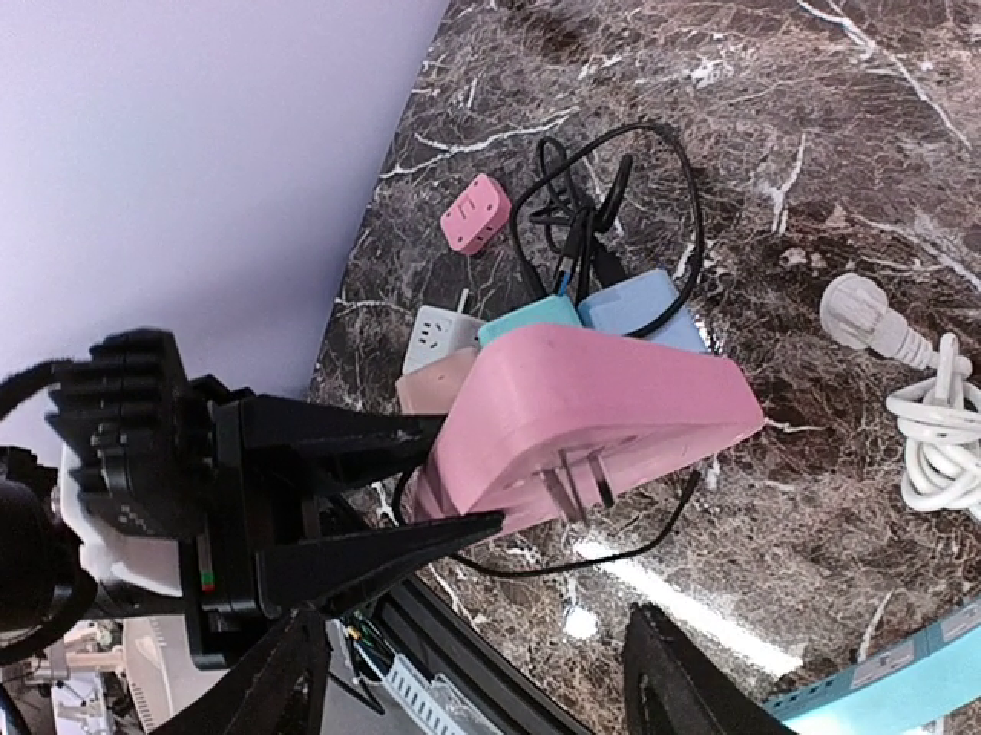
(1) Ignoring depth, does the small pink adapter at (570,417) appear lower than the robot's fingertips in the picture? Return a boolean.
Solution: false
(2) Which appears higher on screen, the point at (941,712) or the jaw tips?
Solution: the jaw tips
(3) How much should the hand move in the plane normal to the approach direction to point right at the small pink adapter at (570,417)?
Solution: right: 21 millimeters, up: 27 millimeters
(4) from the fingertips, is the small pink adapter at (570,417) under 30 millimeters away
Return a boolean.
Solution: false
